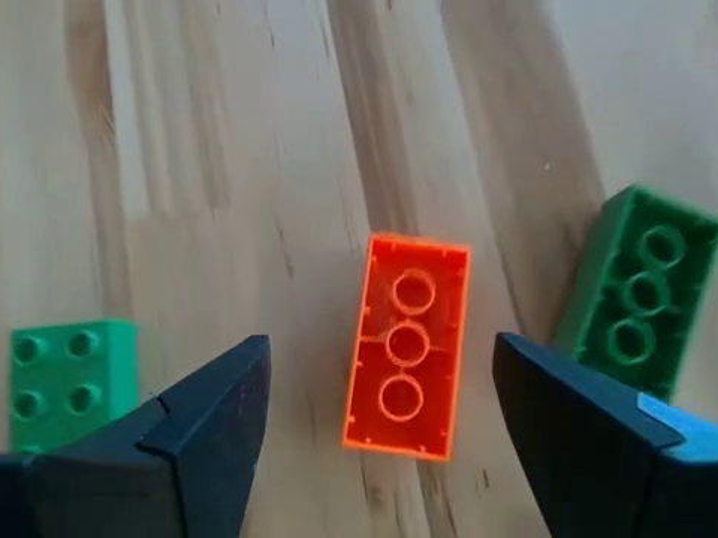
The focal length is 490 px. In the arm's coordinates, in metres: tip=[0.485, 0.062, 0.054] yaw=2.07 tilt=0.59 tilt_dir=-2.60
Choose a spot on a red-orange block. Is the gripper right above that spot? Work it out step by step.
Red-orange block: pixel (407, 347)
Going straight down, the gripper lands at: (380, 360)
Error right in the image: about 0.008 m
Error up in the image: about 0.004 m
Image right, in the arm's axes = (cos(yaw), sin(yaw)) = (cos(2.07), sin(2.07)) = (-0.479, 0.878)
Image up, in the arm's axes = (-sin(yaw), cos(yaw)) = (-0.878, -0.479)
Move = error right * image right + error up * image up = 0.008 * (-0.479, 0.878) + 0.004 * (-0.878, -0.479) = (-0.007, 0.005) m
Target = tip + move = (0.485, 0.062) + (-0.007, 0.005) = (0.478, 0.067) m
Distance to move = sqrt((-0.007)^2 + 0.005^2) = 0.009 m
Lined up (within 0.02 m)? 0.009 < 0.02, so yes
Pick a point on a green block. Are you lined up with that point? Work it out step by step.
Green block: pixel (639, 292)
Going straight down, the gripper lands at: (380, 360)
Error right in the image: about 0.082 m
Error up in the image: about 0.021 m
Image right, in the arm's axes = (cos(yaw), sin(yaw)) = (cos(2.07), sin(2.07)) = (-0.479, 0.878)
Image up, in the arm's axes = (-sin(yaw), cos(yaw)) = (-0.878, -0.479)
Move = error right * image right + error up * image up = 0.082 * (-0.479, 0.878) + 0.021 * (-0.878, -0.479) = (-0.058, 0.062) m
Target = tip + move = (0.485, 0.062) + (-0.058, 0.062) = (0.427, 0.124) m
Distance to move = sqrt((-0.058)^2 + 0.062^2) = 0.085 m
Lined up (within 0.02 m)? 0.085 >= 0.02, so no
